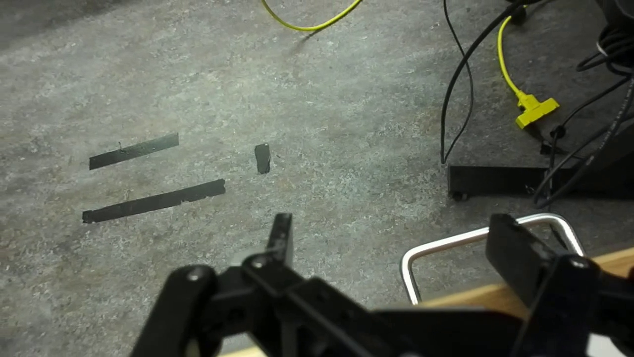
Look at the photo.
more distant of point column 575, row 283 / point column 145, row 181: Point column 145, row 181.
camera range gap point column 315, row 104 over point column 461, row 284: 9.9 in.
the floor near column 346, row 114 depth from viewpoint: 43.8 in.
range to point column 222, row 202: 43.6 in.
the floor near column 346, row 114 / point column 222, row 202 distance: 18.4 in.
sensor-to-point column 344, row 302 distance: 3.5 in.
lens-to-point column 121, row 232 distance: 45.0 in.
